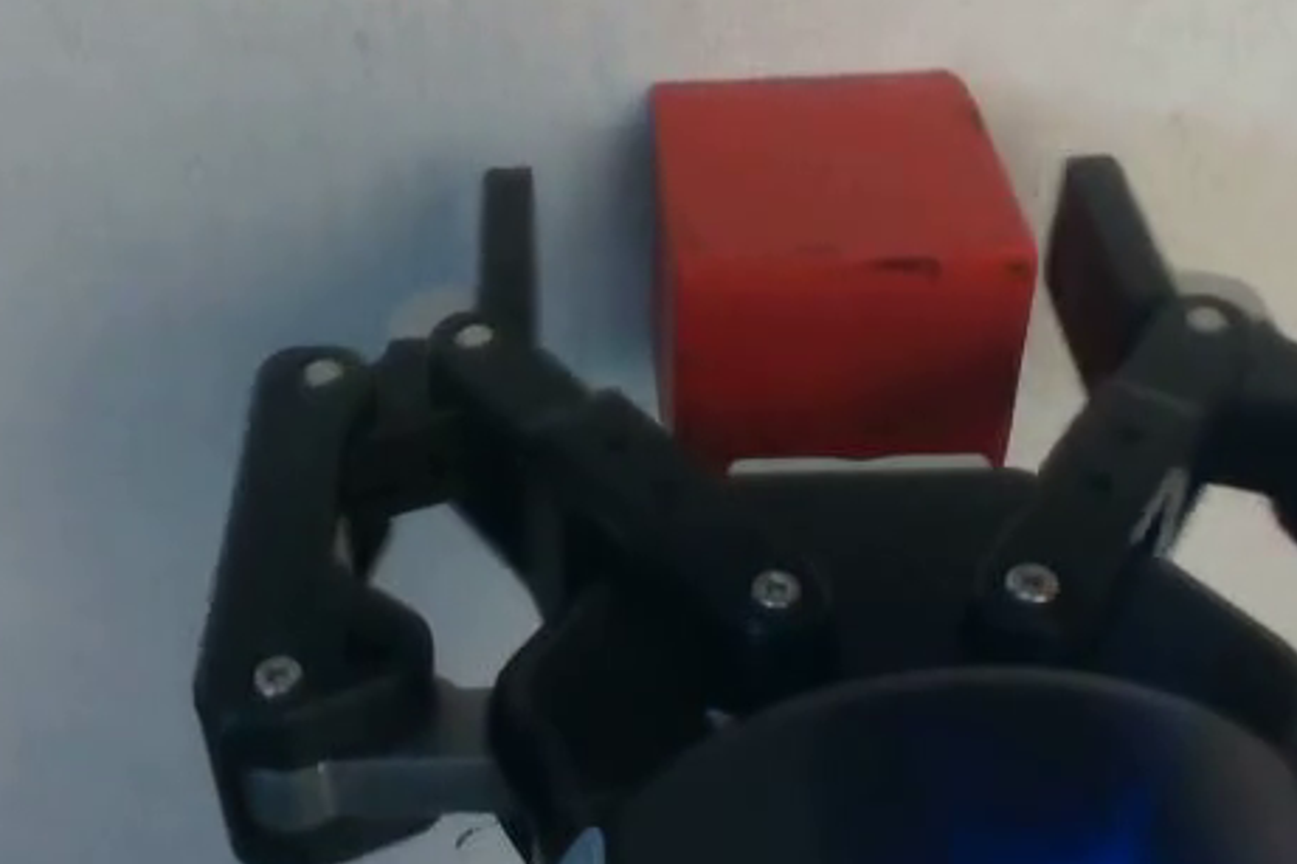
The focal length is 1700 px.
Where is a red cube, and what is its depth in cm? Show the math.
Pixel: (848, 260)
Opposite edges: (660, 273), (1034, 265)
Size in the image = sqrt((1034 - 660)^2 + (273 - 265)^2) = 374 px
Real size: about 4.9 cm
Distance = focal length * real size / size in the image = 1700 * 4.9 / 374 = 22.3 cm
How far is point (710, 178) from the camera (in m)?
0.241
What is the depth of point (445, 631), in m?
0.337
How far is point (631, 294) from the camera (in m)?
0.288
